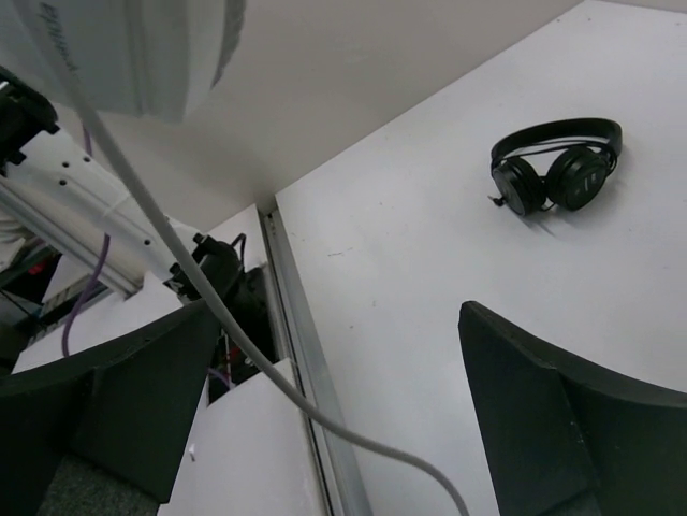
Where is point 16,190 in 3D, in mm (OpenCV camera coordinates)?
(-526, -100, 651)

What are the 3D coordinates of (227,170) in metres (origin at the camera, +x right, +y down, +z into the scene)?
(-0.233, -0.156, 0.778)

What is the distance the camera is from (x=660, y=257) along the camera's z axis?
1.312 ft

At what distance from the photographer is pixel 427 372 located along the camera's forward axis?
1.426ft

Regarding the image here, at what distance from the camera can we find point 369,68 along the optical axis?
2.455ft

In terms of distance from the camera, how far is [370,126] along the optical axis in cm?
81.0

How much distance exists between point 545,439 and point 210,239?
48.9 cm

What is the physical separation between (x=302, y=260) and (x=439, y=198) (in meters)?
0.227

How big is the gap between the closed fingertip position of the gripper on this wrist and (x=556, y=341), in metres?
0.321

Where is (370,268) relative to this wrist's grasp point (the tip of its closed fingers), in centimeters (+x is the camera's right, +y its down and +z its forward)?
(3.0, -0.1, 42.4)

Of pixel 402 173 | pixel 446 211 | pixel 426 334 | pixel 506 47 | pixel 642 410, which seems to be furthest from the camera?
pixel 506 47

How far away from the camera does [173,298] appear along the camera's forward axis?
742 mm

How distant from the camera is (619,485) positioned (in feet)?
0.203

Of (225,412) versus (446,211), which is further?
(446,211)

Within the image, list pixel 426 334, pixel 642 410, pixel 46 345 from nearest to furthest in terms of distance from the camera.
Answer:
1. pixel 642 410
2. pixel 426 334
3. pixel 46 345

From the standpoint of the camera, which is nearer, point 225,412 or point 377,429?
point 377,429

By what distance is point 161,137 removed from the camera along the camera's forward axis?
28.10 inches

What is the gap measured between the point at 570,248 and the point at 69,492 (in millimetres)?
476

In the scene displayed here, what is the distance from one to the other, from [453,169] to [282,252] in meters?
0.304

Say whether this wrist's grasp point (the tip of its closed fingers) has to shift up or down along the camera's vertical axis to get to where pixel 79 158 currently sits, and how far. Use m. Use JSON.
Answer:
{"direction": "up", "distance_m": 0.122}

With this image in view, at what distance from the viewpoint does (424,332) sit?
46.8 centimetres

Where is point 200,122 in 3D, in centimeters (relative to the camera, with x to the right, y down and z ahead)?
(-26.1, -22.7, 71.8)

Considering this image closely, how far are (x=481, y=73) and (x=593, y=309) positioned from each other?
54.0cm

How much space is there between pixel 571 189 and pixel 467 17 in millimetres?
464

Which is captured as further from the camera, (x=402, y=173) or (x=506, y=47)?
(x=506, y=47)

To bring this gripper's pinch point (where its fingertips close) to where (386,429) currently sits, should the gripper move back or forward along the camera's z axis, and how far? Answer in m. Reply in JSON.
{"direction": "forward", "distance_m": 0.265}

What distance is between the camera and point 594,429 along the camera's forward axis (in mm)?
65
